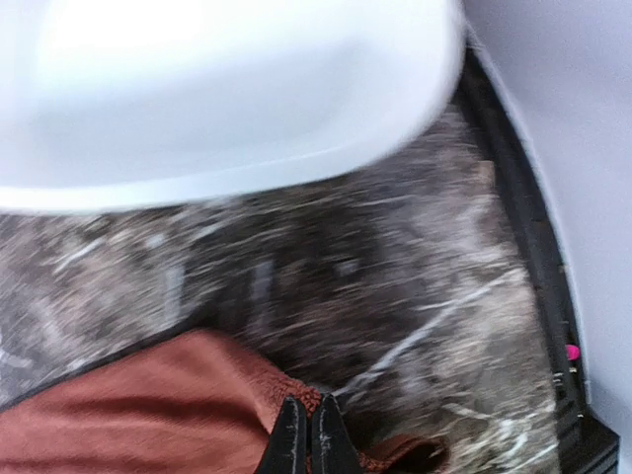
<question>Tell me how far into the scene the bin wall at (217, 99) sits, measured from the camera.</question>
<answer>18 cm.</answer>
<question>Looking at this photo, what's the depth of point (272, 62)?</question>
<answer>17 cm.</answer>
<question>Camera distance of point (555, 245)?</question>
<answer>21 cm.</answer>
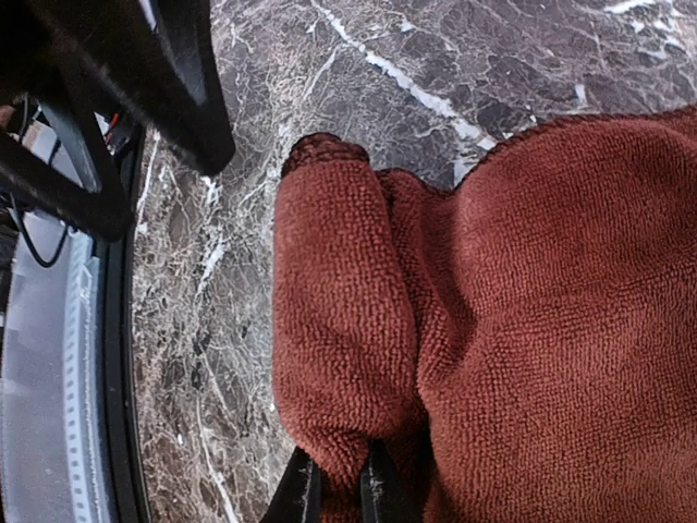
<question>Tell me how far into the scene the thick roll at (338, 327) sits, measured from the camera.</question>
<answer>8 cm.</answer>
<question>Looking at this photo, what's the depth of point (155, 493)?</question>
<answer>16 cm.</answer>
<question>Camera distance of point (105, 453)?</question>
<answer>19 cm.</answer>
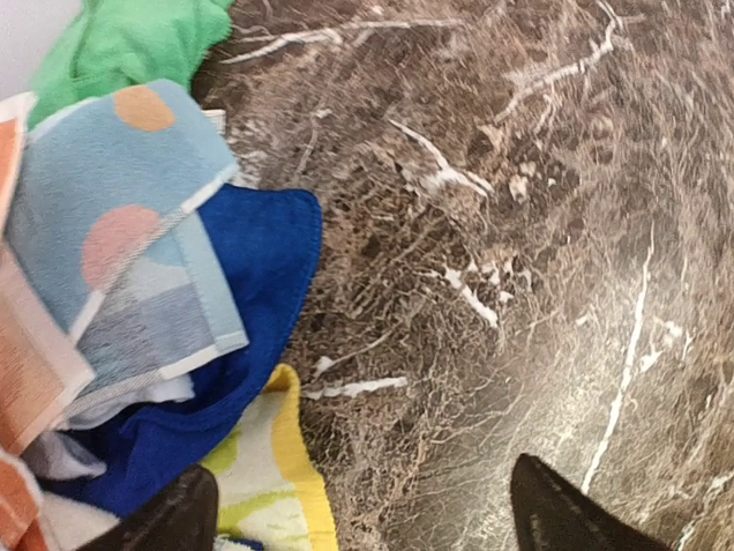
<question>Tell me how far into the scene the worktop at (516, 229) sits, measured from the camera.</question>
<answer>21 cm.</answer>
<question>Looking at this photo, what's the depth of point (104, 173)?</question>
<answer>16 cm.</answer>
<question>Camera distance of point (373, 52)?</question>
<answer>23 cm.</answer>
